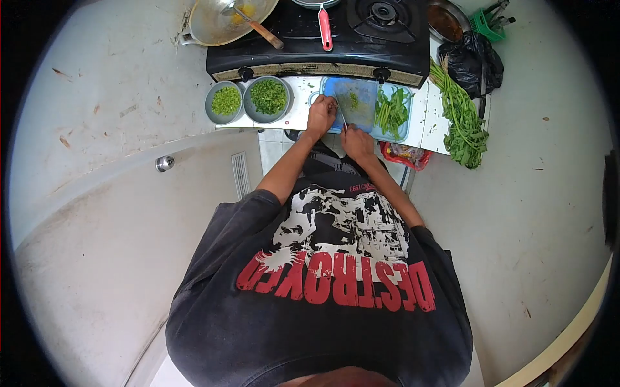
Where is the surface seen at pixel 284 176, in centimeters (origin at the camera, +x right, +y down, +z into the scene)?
(-6.6, -5.3, 43.4)

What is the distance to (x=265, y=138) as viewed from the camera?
4.919 feet

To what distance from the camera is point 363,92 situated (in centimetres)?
54.7

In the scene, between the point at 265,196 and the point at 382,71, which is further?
the point at 382,71

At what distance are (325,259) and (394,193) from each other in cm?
27.6

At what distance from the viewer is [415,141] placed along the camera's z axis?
0.608 m

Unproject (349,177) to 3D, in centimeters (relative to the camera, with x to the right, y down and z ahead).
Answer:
(7.8, -5.4, 44.3)

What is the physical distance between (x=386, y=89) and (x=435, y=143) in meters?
0.255

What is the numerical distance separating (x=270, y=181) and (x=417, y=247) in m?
0.315

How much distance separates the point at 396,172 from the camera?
1549mm

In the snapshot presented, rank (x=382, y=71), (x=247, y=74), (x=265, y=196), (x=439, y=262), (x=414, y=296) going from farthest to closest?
1. (x=247, y=74)
2. (x=382, y=71)
3. (x=265, y=196)
4. (x=439, y=262)
5. (x=414, y=296)

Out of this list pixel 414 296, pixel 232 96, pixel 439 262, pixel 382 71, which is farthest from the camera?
pixel 232 96

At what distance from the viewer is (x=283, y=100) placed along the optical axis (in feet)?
1.942

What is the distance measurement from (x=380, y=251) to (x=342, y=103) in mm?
483

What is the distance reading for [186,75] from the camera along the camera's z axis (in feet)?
1.433

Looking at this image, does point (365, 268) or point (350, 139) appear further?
point (350, 139)

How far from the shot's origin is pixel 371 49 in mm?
414

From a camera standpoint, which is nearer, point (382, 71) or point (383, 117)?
point (382, 71)

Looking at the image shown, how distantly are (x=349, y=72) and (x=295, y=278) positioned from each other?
560 millimetres

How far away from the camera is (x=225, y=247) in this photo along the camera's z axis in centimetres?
26.2

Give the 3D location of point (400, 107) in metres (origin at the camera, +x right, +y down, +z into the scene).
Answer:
(0.275, -0.303, 0.547)

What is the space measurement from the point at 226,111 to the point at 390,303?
0.754m

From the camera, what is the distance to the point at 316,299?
0.208 m
